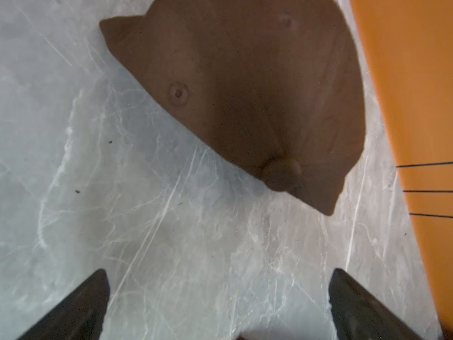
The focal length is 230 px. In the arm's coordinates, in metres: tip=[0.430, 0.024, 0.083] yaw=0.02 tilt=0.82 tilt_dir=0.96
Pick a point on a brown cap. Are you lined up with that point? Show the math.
Brown cap: pixel (238, 50)
Where the gripper would land if lowered straight down: (167, 248)
Offset right in the picture ≈ -0.005 m, after correcting for the viewing angle (in raw pixels, the point is right of the landing spot)
Offset up in the picture ≈ 0.086 m
Picture right, in the arm's axes = (cos(yaw), sin(yaw)) = (cos(0.02), sin(0.02)) = (1.000, 0.020)
Picture up, in the arm's axes = (-sin(yaw), cos(yaw)) = (-0.020, 1.000)
Move = offset right · picture right + offset up · picture up = -0.005 · (1.000, 0.020) + 0.086 · (-0.020, 1.000) = (-0.007, 0.086) m
Target = tip + move = (0.430, 0.024) + (-0.007, 0.086) = (0.423, 0.110) m
Length of the move = √((-0.007)² + 0.086²) = 0.086 m
Lined up (within 0.02 m)? 0.086 ≥ 0.02, so no
